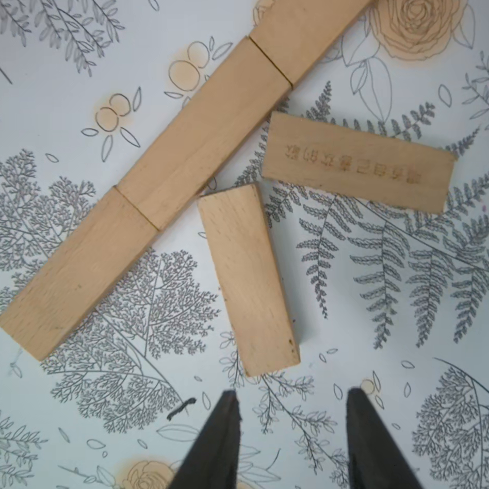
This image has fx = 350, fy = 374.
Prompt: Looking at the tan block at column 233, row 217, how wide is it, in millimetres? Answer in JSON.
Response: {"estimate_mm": 25}

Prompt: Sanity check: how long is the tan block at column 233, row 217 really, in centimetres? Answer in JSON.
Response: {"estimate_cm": 7.5}

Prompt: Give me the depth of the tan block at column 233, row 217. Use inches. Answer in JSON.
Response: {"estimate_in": 5.5}

